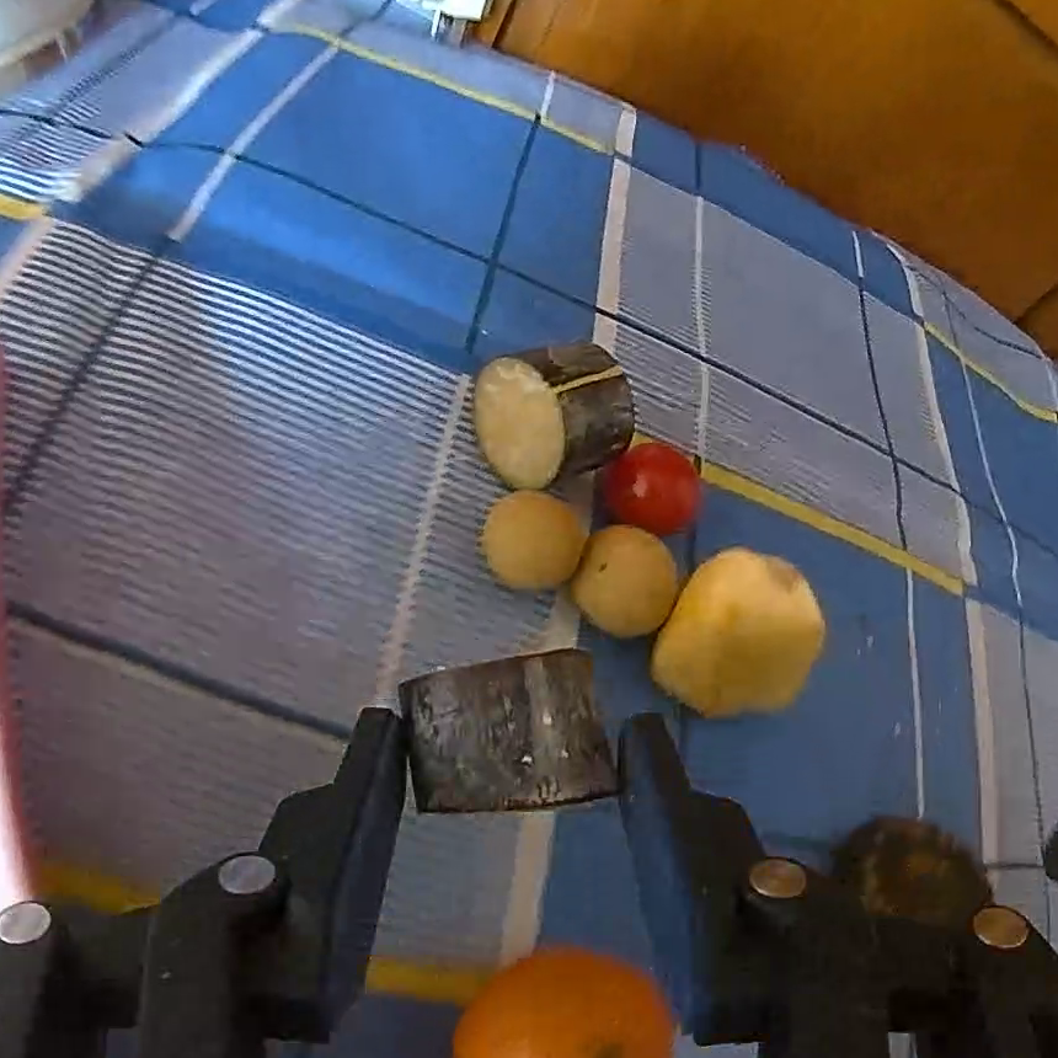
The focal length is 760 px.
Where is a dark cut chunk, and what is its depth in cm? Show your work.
Position in the image: (508, 746)
Endpoints: (494, 660), (520, 813)
Span in pixels = sqrt((520 - 494)^2 + (813 - 660)^2) = 155 px
True span ≈ 2.3 cm
Depth = focal length * true span / span in pixels = 760 * 2.3 / 155 = 11.3 cm
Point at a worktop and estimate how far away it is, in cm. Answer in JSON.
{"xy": [293, 192], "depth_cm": 21.6}
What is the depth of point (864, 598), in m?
0.235
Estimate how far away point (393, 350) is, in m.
0.204
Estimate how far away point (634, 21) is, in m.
0.318
